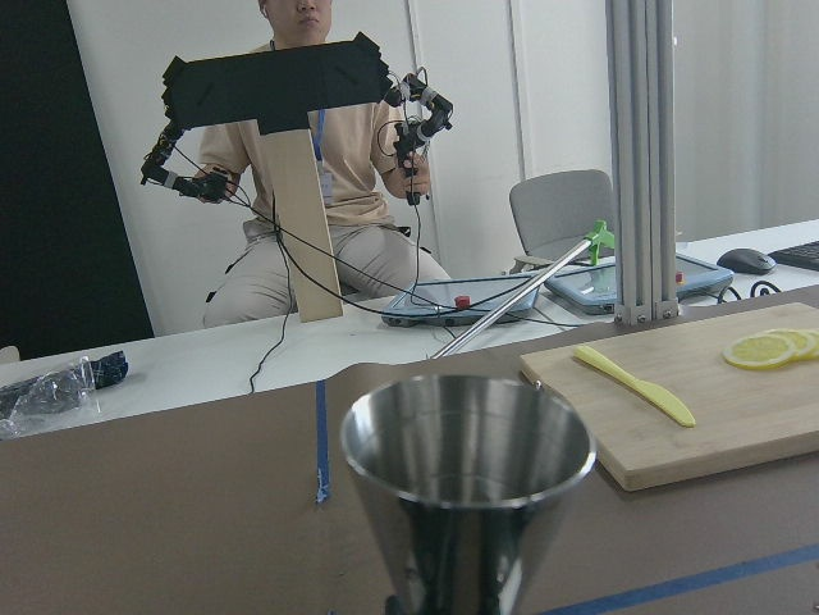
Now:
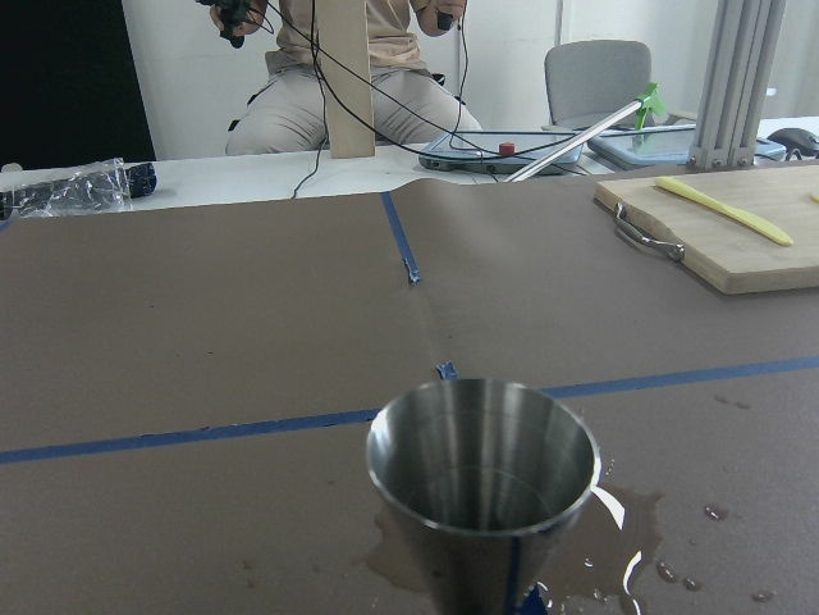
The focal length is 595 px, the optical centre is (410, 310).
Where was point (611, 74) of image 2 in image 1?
[575, 202]
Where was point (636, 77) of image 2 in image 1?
[600, 201]
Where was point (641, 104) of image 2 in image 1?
[591, 242]
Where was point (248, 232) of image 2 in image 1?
[177, 446]
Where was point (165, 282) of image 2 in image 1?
[80, 520]
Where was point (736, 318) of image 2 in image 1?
[633, 523]
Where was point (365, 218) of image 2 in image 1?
[293, 417]
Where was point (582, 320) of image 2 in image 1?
hidden
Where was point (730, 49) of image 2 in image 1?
[629, 217]
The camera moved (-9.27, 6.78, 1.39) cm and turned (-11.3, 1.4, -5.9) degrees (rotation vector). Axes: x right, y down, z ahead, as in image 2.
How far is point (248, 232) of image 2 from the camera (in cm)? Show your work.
Same point in image 1: (177, 446)
Lens distortion: small
Corrected for the turn = (177, 446) rotated by (11.3, -1.4, 5.9) degrees = (159, 302)
Shift in x = 159 - 248 = -89 px
Pixels from centre = 159 - 410 = -251 px
Depth = (focal length * move right - pixels from centre * move ahead) / shift = (595 * (-9.27) - (-251) * 1.39) / (-89) = (-5515.65 - (-348.89)) / (-89) = -5166.76 / (-89) = 58.1 cm
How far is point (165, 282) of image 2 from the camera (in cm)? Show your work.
Same point in image 1: (80, 520)
Lens distortion: small
Corrected for the turn = (80, 520) rotated by (11.3, -1.4, 5.9) degrees = (62, 363)
Shift in x = 62 - 165 = -103 px
Pixels from centre = 62 - 410 = -348 px
Depth = (focal length * move right - pixels from centre * move ahead) / shift = (595 * (-9.27) - (-348) * 1.39) / (-103) = (-5515.65 - (-483.72)) / (-103) = -5031.93 / (-103) = 48.9 cm
